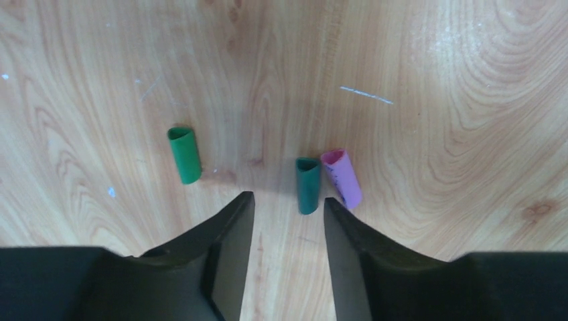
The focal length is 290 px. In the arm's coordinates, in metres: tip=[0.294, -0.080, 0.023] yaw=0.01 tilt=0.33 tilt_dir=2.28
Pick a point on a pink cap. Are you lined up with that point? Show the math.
Pink cap: at (336, 162)
Spot straight below the gripper: (292, 184)
Error right in the picture ~ 0.022 m
Error up in the picture ~ 0.026 m
Picture right, in the arm's axes = (cos(yaw), sin(yaw)) = (cos(0.01), sin(0.01)) = (1.000, 0.010)
Picture up, in the arm's axes = (-sin(yaw), cos(yaw)) = (-0.010, 1.000)
Move = error right * picture right + error up * picture up = 0.022 * (1.000, 0.010) + 0.026 * (-0.010, 1.000) = (0.022, 0.026) m
Goal = tip + move = (0.294, -0.080) + (0.022, 0.026) = (0.316, -0.054) m
Distance to move = sqrt(0.022**2 + 0.026**2) = 0.034 m
Lined up (within 0.02 m)? 0.034 >= 0.02, so no
